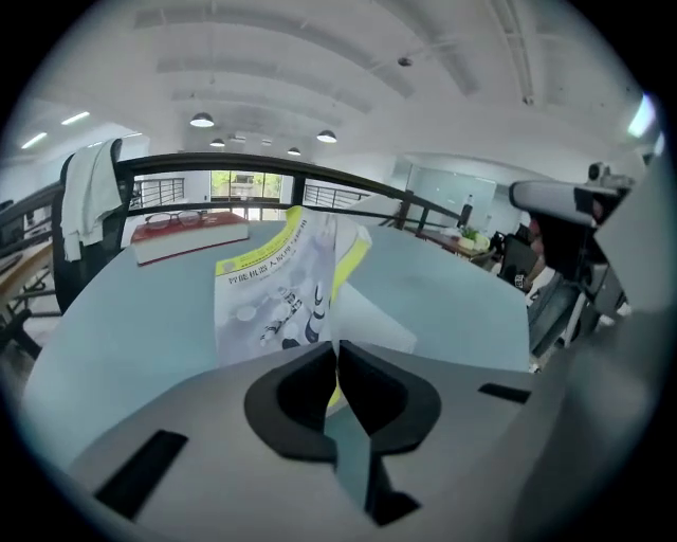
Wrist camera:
Depth estimate for the spot at pixel (374, 190), please. Use centimetres. -> 103.7cm
Tell me the distance from the viewpoint to the spot at pixel (327, 139). Use centimetres. -> 364.0cm
please estimate depth for the spot at pixel (384, 159)
Use centimetres. -> 373.4cm
So how far away from us is the spot at pixel (352, 121) in this picture in centimetres? -> 413.2cm
Compute the depth of the spot at pixel (444, 281) in camera coordinates. Use centimetres. -> 38.3cm
